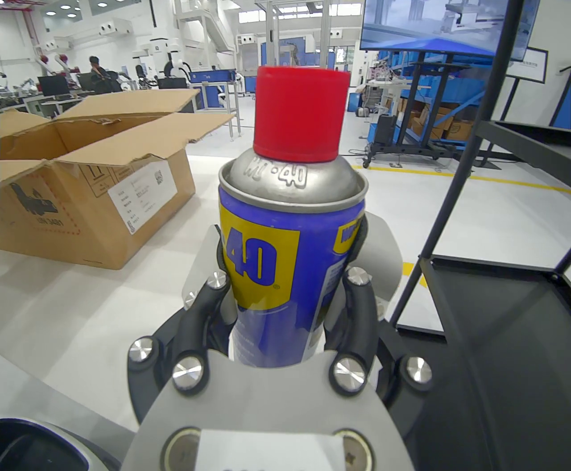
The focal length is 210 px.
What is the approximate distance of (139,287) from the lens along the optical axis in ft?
0.894

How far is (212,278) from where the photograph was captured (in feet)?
0.298

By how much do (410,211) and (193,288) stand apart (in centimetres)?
172.0

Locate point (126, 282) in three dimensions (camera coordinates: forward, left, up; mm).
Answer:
(278, 199, -71)

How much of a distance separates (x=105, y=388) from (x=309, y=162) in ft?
0.863

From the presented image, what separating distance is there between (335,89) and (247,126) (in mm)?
4021

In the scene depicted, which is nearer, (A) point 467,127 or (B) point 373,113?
(A) point 467,127

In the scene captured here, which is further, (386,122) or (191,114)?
(386,122)

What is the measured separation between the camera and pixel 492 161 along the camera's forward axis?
7.691ft

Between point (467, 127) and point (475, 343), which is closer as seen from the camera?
point (475, 343)

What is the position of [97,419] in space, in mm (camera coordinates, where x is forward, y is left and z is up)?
(165, 153, -162)

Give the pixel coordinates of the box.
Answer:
[89, 187]

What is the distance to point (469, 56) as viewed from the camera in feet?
5.381

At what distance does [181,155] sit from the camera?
1.319 ft

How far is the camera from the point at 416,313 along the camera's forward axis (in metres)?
0.835

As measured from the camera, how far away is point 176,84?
3.290 meters

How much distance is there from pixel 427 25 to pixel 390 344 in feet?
8.581

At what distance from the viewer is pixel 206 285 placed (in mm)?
88
